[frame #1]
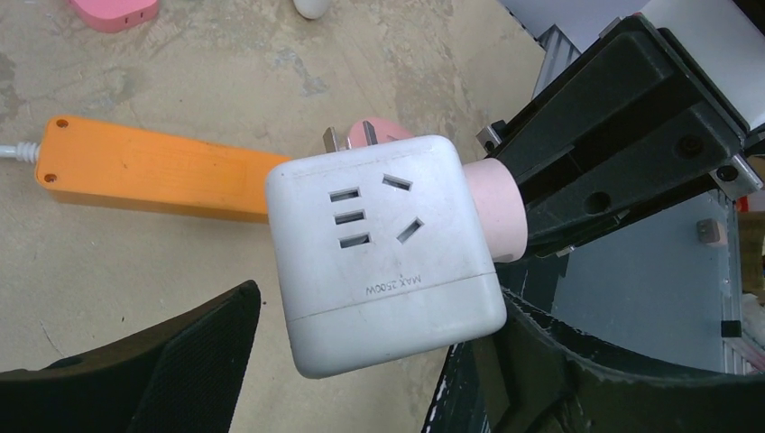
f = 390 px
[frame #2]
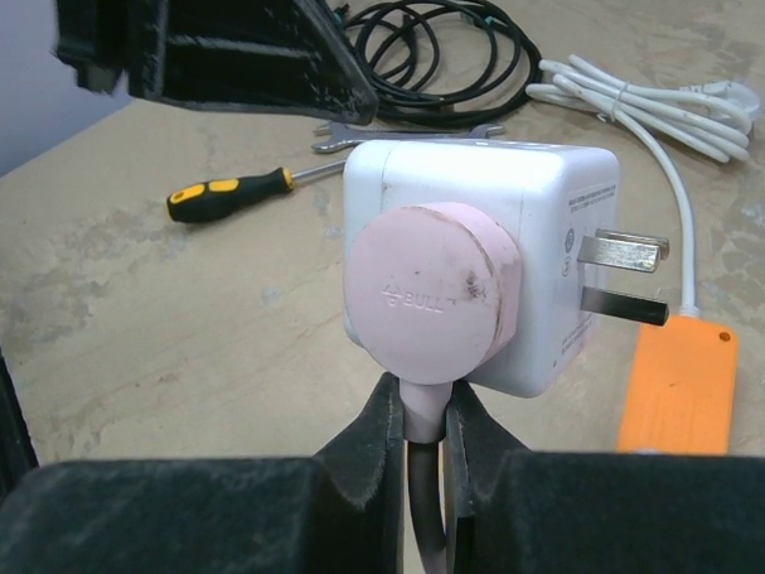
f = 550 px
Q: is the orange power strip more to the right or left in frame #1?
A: left
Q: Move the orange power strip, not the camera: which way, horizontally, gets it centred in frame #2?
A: left
